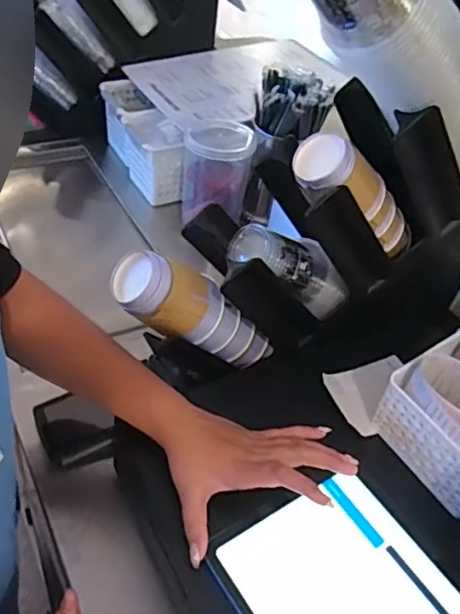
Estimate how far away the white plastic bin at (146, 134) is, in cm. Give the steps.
Opposite edges: (107, 82), (180, 201)
True size ≈ 26.1 cm
Size in pixels = √((180 - 107)² + (201 - 82)²) = 140 px
Focal length ≈ 560 px
Distance from the camera = focal length · true size / size in pixels = 560 · 26.1 / 140 = 104.4 cm
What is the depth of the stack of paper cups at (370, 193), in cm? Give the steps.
Opposite edges: (303, 141), (399, 253)
True size ≈ 16.4 cm
Size in pixels = √((399 - 303)² + (253 - 141)²) = 148 px
Distance from the camera = focal length · true size / size in pixels = 560 · 16.4 / 148 = 62.1 cm
